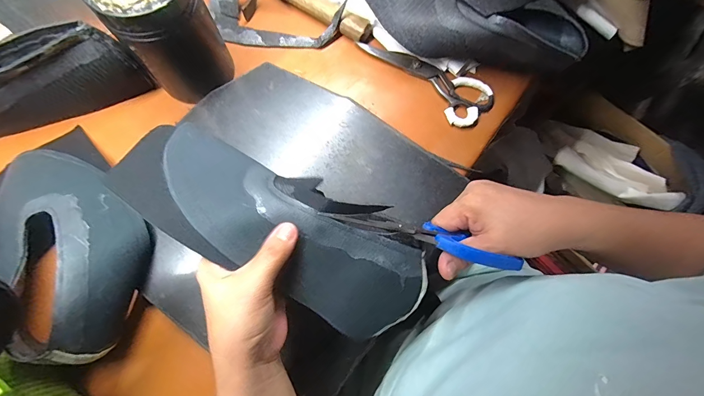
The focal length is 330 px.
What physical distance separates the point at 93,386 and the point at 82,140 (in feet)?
0.904

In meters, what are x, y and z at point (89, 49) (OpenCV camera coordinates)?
(-0.267, -0.152, 0.339)

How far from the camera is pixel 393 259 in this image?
27.8cm

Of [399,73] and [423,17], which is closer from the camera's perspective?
[423,17]

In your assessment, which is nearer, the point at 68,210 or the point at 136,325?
the point at 68,210

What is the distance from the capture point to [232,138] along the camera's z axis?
15.19 inches

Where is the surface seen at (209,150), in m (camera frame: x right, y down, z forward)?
(-0.130, -0.044, 0.303)

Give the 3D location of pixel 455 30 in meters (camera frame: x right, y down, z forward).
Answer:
(0.115, -0.186, 0.370)

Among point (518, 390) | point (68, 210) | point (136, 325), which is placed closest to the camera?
point (518, 390)

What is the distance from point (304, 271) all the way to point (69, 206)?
0.828 ft

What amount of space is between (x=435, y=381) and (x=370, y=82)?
34.4cm

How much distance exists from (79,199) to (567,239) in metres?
0.462

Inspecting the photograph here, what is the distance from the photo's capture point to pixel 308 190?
281 mm

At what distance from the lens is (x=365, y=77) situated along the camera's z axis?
433 mm

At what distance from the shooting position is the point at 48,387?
0.980ft

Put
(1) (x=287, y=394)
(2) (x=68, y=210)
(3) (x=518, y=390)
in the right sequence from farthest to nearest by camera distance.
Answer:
1. (2) (x=68, y=210)
2. (1) (x=287, y=394)
3. (3) (x=518, y=390)

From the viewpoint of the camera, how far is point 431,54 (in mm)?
397

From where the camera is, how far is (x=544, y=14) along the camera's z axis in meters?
0.373

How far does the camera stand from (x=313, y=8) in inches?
16.98

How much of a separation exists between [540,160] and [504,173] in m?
0.094

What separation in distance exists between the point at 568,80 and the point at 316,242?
0.726 meters

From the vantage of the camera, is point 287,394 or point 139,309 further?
point 139,309

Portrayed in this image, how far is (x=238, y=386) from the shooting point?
0.240m
